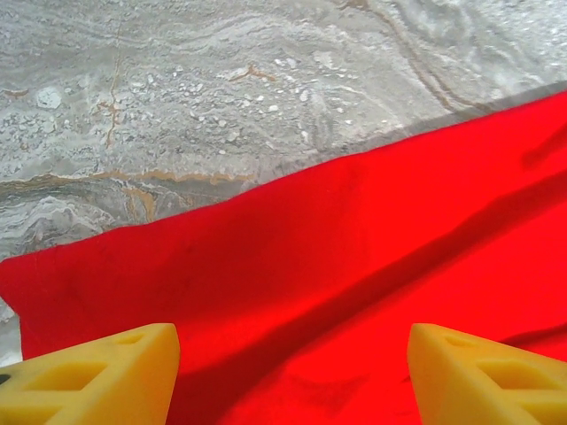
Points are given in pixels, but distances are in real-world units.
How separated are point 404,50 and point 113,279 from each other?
6.72 inches

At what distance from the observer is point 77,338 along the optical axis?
0.473 feet

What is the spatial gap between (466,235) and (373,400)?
0.281ft

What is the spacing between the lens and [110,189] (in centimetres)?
15.2

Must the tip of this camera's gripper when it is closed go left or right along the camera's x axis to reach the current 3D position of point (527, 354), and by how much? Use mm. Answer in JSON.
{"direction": "right", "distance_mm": 49}

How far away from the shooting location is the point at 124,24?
15.7 centimetres

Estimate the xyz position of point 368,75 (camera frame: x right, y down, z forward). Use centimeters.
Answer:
(3.9, -6.6, 16.7)

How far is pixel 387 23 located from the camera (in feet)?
0.56

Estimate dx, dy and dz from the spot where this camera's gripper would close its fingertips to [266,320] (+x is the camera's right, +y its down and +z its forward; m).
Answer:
(-0.011, 0.012, 0.059)

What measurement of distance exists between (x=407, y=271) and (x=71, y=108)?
0.549 ft

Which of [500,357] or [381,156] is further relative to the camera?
[381,156]

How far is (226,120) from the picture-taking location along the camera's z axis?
159 millimetres

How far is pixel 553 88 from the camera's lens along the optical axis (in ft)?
0.58

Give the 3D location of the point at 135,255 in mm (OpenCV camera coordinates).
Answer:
(-64, 18, 147)

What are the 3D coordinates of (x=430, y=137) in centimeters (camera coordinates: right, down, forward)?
(6.7, -3.5, 16.3)

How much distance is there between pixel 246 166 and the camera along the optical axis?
159mm

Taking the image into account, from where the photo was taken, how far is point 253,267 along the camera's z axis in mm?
153

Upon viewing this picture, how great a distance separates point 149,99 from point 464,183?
0.15 m

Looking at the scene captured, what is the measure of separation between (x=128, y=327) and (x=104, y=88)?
4.15 inches

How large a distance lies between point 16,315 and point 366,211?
157 millimetres

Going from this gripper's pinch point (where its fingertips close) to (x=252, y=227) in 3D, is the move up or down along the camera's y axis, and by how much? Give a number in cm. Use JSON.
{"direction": "up", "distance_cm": 2.8}

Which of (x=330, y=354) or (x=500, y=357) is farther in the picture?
(x=330, y=354)

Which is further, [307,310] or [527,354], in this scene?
[307,310]

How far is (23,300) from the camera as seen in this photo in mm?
142

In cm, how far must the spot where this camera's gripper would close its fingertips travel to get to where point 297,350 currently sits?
6.4
